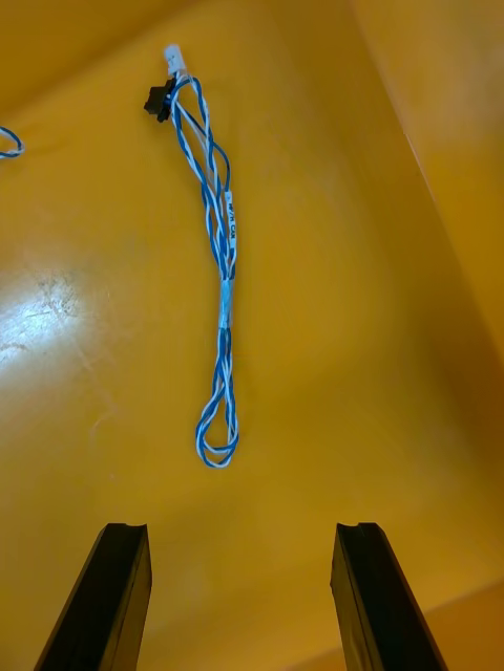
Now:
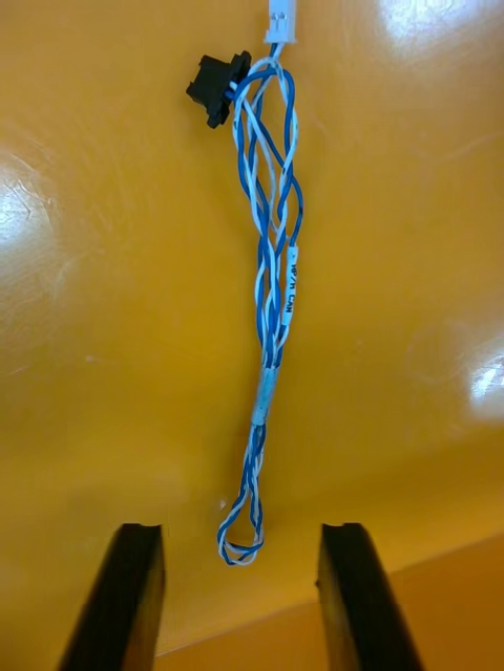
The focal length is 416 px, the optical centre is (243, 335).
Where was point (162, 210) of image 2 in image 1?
[157, 385]
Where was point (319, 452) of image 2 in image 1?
[272, 540]
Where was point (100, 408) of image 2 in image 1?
[119, 509]
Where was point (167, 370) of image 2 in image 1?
[163, 483]
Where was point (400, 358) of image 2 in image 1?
[319, 471]
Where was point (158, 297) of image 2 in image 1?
[156, 436]
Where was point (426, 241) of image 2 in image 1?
[324, 396]
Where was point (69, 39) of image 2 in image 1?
[107, 301]
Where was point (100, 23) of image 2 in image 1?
[123, 293]
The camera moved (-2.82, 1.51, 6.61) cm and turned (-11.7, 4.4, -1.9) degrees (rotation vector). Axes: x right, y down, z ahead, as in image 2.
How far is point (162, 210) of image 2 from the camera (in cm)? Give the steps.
Same point in image 1: (157, 385)
Lens distortion: small
Corrected for the turn = (157, 385) rotated by (11.7, -4.4, 1.9) degrees = (123, 296)
Parallax in y = 296 - 210 = 86 px
Pixels from centre = 296 - 335 = -39 px
Depth = (focal length * move down - pixels from centre * move ahead) / parallax = (416 * 1.51 - (-39) * 6.61) / 86 = (628.16 - (-257.79)) / 86 = 885.95 / 86 = 10.3 cm
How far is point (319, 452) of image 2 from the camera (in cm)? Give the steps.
Same point in image 1: (272, 540)
Lens distortion: small
Corrected for the turn = (272, 540) rotated by (11.7, -4.4, 1.9) degrees = (234, 443)
Parallax in x = 234 - 319 = -85 px
Pixels from centre = 234 - 243 = -9 px
Depth = (focal length * move right - pixels from centre * move ahead) / parallax = (416 * (-2.82) - (-9) * 6.61) / (-85) = (-1173.12 - (-59.49)) / (-85) = -1113.63 / (-85) = 13.1 cm
